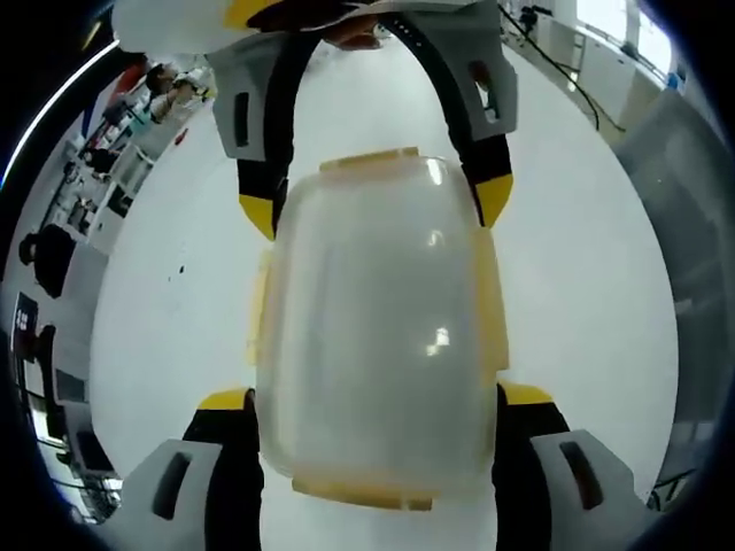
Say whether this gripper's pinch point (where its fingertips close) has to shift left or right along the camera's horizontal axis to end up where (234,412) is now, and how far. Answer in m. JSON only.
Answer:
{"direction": "left", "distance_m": 0.052}

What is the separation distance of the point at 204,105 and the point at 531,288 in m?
1.195

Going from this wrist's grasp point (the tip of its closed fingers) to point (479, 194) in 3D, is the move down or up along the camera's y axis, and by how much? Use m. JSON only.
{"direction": "up", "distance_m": 0.091}

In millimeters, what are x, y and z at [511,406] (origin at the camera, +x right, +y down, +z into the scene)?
(55, 52, 76)

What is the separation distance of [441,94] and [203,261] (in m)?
0.289

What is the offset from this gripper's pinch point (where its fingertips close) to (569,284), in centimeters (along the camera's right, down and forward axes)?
(15.5, -4.5, 2.1)

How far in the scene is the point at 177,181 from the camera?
373mm

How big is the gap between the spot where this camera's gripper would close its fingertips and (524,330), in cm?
11.0

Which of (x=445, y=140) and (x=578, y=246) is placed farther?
(x=445, y=140)

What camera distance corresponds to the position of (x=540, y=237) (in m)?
0.165

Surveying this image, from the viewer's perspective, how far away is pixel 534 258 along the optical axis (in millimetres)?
160

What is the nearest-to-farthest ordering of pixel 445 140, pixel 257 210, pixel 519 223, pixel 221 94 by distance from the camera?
pixel 221 94 → pixel 257 210 → pixel 519 223 → pixel 445 140

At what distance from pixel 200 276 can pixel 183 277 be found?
4.3 centimetres

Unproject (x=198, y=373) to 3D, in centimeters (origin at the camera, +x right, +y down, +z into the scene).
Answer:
(-18.0, 9.9, 18.7)

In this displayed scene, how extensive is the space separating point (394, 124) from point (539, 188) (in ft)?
0.589

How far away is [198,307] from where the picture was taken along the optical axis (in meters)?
0.217

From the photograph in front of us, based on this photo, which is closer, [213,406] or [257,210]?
[213,406]

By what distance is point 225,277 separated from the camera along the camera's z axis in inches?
8.69

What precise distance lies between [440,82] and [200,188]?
408mm

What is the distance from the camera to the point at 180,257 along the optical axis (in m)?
0.259

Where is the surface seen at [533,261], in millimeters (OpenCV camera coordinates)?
(123, -12, 160)

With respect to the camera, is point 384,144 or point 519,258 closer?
point 519,258

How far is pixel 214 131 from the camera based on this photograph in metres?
0.425

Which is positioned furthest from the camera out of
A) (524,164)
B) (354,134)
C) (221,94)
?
(354,134)

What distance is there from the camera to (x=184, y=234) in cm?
27.7

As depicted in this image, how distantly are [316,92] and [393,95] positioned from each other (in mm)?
167

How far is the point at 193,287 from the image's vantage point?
23.0 cm
